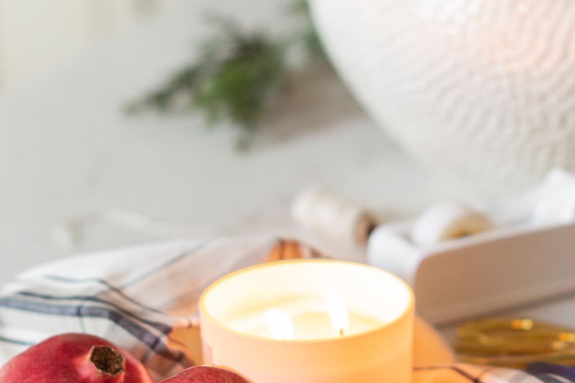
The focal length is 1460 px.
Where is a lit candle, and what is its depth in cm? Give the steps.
Position in the image: (316, 337)
Edge pixels: (201, 302), (410, 366)
Span in the image = √((410 − 201)² + (366 − 302)²) = 219 px
Actual span ≈ 10.3 cm
Distance = focal length × actual span ÷ span in the image = 1460 × 10.3 ÷ 219 = 68.7 cm
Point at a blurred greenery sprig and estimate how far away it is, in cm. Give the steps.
Position in the image: (238, 73)
Edge pixels: (130, 112), (316, 37)
Span in the image = √((316 − 130)² + (112 − 37)²) = 201 px
Actual span ≈ 17.8 cm
Distance = focal length × actual span ÷ span in the image = 1460 × 17.8 ÷ 201 = 129.3 cm
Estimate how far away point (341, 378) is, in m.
0.67
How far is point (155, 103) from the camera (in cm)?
126.8
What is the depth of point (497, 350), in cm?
83.3
